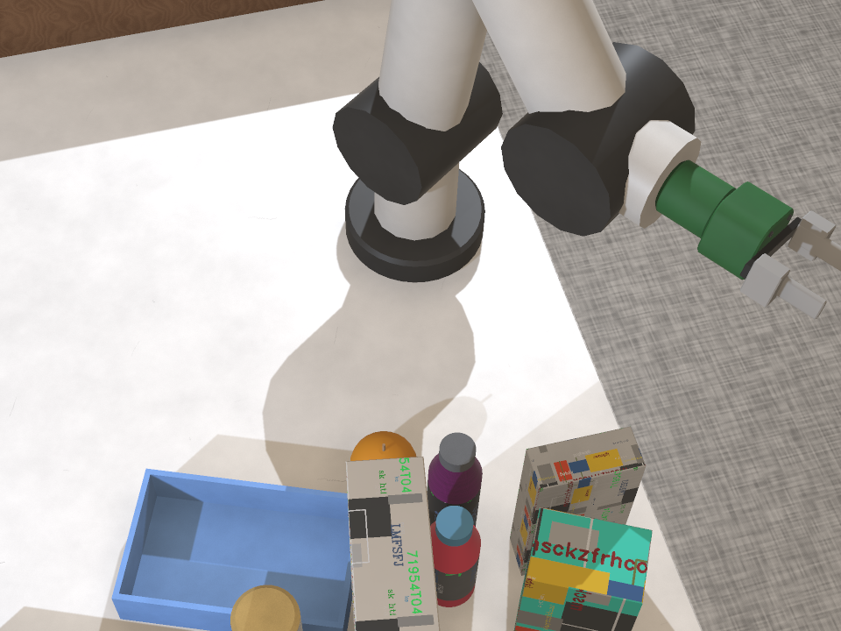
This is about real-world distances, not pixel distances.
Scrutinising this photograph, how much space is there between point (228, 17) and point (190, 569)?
2.222ft

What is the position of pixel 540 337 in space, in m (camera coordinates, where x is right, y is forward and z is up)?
(0.118, 1.341, -0.022)

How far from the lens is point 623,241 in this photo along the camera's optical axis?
2.159 metres

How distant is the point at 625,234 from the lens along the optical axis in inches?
85.31

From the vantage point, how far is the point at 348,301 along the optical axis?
4.460 ft

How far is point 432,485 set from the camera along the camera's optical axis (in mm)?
1143

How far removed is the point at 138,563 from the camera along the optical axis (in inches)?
47.03

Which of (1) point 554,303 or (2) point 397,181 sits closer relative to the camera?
(2) point 397,181

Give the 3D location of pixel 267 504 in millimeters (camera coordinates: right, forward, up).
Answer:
(-136, 1219, -168)

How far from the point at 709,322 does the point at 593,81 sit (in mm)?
1094

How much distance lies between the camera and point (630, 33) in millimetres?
2411

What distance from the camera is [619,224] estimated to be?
217.7cm

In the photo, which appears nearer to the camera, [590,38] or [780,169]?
[590,38]

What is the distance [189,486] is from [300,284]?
25.6cm

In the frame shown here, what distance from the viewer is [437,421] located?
4.221 ft

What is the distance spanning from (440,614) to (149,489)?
0.276 metres

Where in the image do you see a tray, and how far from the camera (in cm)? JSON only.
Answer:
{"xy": [233, 551], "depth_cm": 120.6}

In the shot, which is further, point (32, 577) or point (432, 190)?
point (432, 190)
